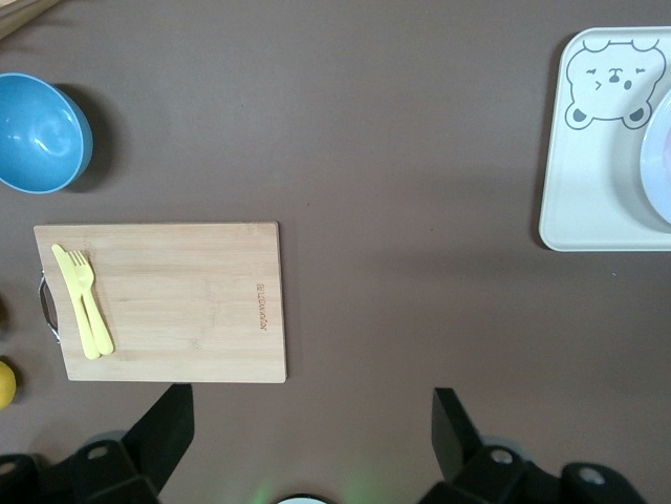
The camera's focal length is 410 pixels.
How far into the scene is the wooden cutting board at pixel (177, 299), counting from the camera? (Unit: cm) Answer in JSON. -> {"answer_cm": 57}
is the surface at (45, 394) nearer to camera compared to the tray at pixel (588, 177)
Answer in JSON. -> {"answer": false}
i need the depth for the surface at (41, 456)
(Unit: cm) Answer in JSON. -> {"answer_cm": 66}
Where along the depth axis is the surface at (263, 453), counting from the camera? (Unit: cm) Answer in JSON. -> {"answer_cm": 65}
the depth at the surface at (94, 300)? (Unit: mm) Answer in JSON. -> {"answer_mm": 568}
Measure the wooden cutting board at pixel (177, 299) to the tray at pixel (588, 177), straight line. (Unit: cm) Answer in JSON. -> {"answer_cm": 57}
